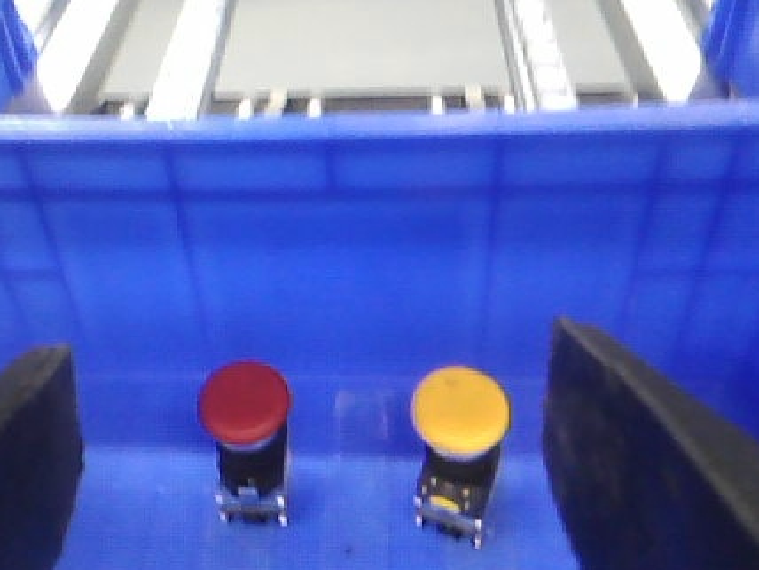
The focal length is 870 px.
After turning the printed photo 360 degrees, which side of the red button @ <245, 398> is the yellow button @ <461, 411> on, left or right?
Right.
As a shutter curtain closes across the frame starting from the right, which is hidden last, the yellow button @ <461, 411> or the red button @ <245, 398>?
The red button.
